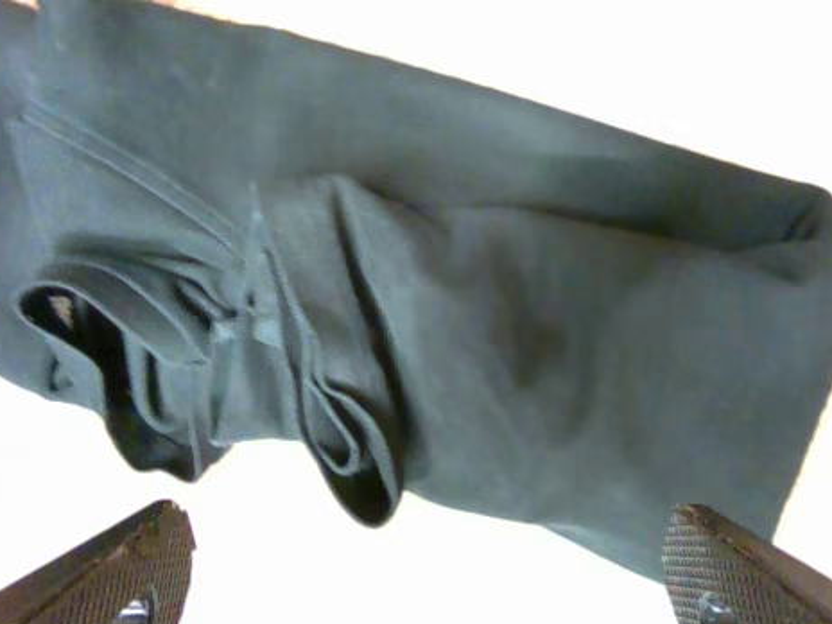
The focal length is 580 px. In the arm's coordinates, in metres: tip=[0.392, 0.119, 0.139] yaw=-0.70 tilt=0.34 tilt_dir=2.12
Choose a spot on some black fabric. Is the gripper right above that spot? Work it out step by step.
Black fabric: pixel (321, 250)
Going straight down, the gripper lands at: (523, 346)
Gap right in the image ≈ -0.060 m
Gap up in the image ≈ 0.028 m
Image right, in the arm's axes = (cos(yaw), sin(yaw)) = (cos(-0.70), sin(-0.70)) = (0.765, -0.644)
Image up, in the arm's axes = (-sin(yaw), cos(yaw)) = (0.644, 0.765)
Move = gap right * image right + gap up * image up = -0.060 * (0.765, -0.644) + 0.028 * (0.644, 0.765) = (-0.028, 0.060) m
Goal = tip + move = (0.392, 0.119) + (-0.028, 0.060) = (0.364, 0.179) m
Length of the move = sqrt((-0.028)^2 + 0.060^2) = 0.066 m
Lined up (within 0.02 m)? 0.066 >= 0.02, so no
